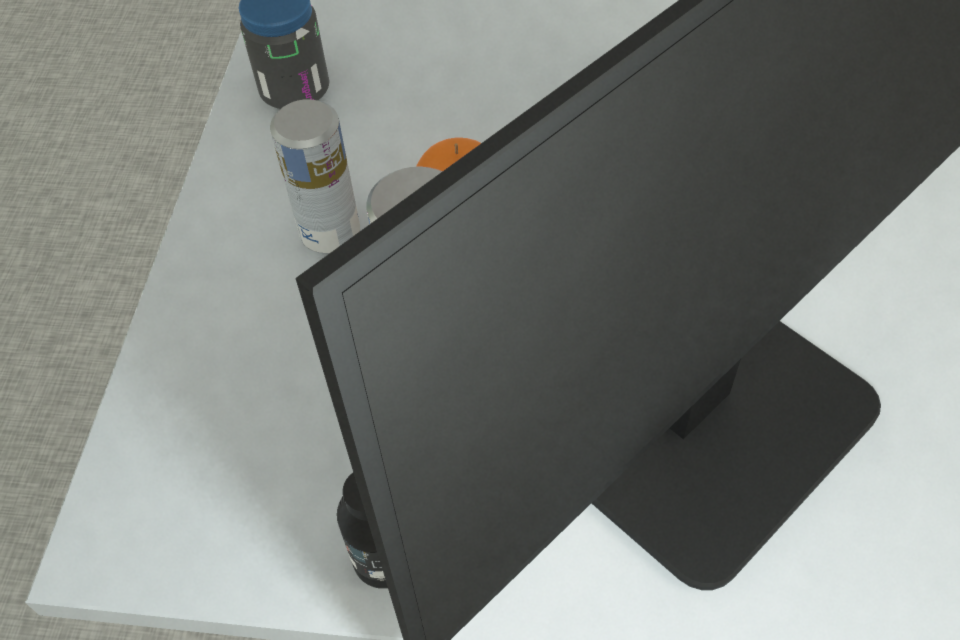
| the monitor seen at (630, 297)-to-jar seen at (284, 50) depth gap (centimeters) | 44.8 |
| the can seen at (316, 173) camera range (centimeters) | 79.4 |
| camera distance difference the spot at (124, 231) vs the spot at (732, 497) (centimeters) | 133.7 |
| the spot at (229, 52) distance from viewpoint (centimeters) | 236.7 |
| measured depth of the spot at (696, 450) (centimeters) | 74.7 |
| point-to-point distance the monitor seen at (630, 297)–the jar seen at (284, 50) (centimeters) | 56.1 |
| range to the spot at (751, 540) (centimeters) | 70.6 |
